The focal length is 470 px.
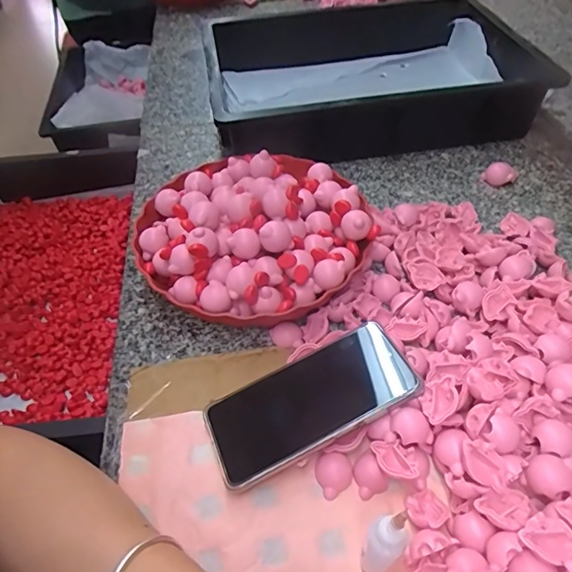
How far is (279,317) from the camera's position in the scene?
0.420 metres

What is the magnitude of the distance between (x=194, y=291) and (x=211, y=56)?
37.4 centimetres

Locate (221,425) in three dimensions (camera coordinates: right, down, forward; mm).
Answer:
(-52, 112, 377)

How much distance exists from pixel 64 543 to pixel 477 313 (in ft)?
1.200

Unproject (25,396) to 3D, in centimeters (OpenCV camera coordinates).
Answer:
(-37.3, 15.8, 67.1)

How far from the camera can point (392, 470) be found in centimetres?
33.8

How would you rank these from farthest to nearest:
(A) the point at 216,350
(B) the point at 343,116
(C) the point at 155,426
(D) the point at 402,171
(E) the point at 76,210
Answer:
(E) the point at 76,210 → (D) the point at 402,171 → (B) the point at 343,116 → (A) the point at 216,350 → (C) the point at 155,426

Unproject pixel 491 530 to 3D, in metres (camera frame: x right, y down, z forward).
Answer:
(0.134, 0.160, 0.307)

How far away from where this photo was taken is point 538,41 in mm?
822

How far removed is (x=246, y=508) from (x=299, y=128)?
0.408 m

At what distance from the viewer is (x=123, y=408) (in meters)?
0.403

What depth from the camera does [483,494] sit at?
311 mm

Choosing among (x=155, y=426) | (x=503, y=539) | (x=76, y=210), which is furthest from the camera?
(x=76, y=210)

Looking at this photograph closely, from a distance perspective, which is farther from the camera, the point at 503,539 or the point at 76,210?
the point at 76,210

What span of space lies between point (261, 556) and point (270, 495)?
40 mm

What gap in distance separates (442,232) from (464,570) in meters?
0.327

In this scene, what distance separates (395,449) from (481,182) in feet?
1.252

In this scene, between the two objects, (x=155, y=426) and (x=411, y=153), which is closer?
(x=155, y=426)

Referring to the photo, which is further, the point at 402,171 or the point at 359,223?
the point at 402,171

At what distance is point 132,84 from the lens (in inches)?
45.68

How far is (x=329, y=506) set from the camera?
0.345 meters

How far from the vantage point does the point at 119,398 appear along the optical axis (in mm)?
409

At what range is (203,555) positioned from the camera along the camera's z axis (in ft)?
1.052
